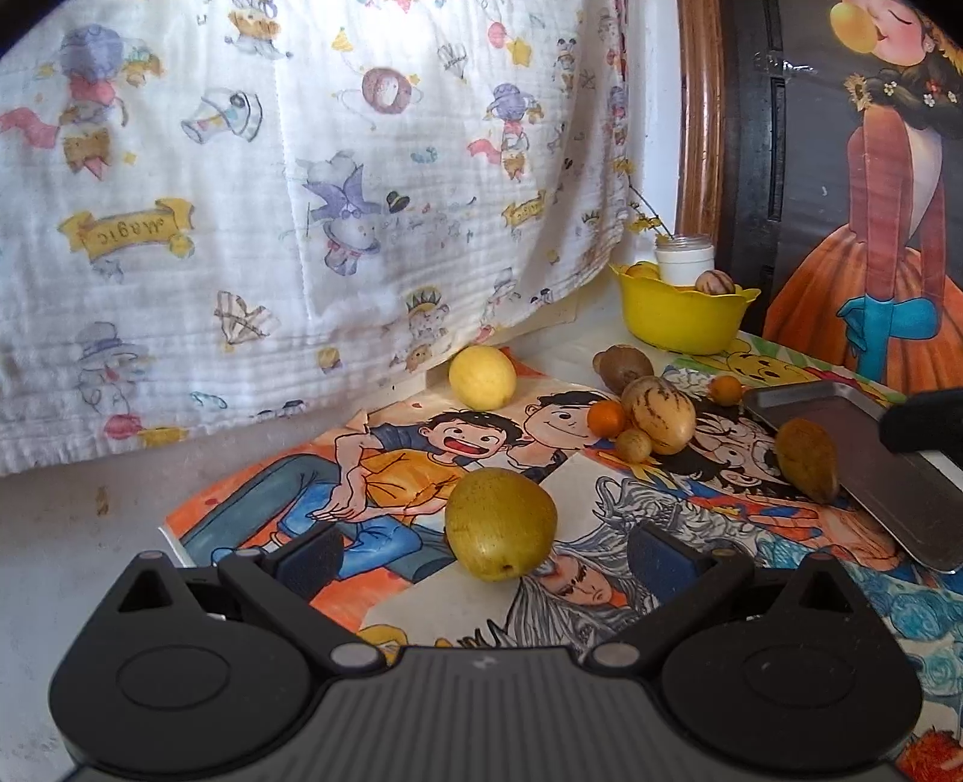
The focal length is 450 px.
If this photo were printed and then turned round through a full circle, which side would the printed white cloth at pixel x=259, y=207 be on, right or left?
left
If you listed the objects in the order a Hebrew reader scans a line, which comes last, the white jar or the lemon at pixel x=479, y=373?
the lemon
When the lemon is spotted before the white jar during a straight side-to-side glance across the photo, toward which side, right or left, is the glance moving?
right
